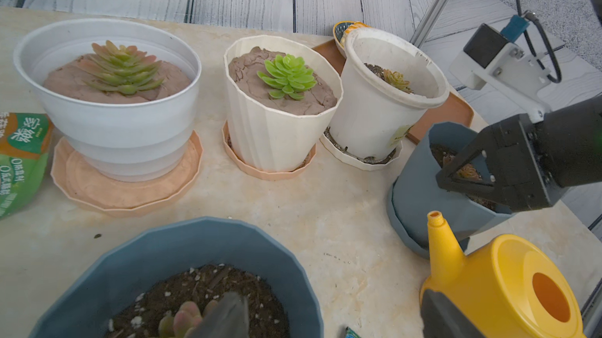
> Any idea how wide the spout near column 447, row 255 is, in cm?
roughly 3.3 cm
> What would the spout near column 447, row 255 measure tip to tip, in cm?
roughly 6.7 cm
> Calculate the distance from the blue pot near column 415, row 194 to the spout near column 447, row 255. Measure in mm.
roughly 73 mm
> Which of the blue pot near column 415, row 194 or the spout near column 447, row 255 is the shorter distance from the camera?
the spout
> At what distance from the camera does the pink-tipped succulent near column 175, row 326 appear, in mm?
roughly 166 mm
